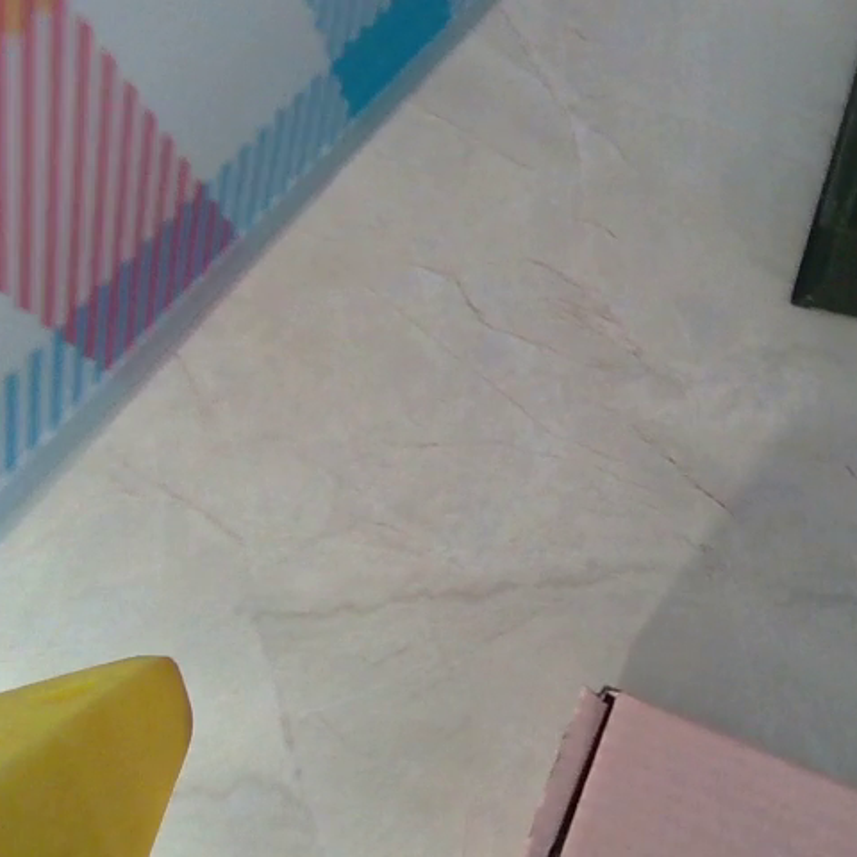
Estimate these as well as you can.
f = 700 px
I need the approach-axis distance from the fingertips to the pink box seen at (759, 804). No need to be exact. Don't use digits. -> Thirty-one millimetres
Estimate the sideways and vertical offset of the pink box seen at (759, 804) from the gripper's line of sight. No need to be exact. Don't use digits. -> Right: forty-eight millimetres, down: sixty-five millimetres
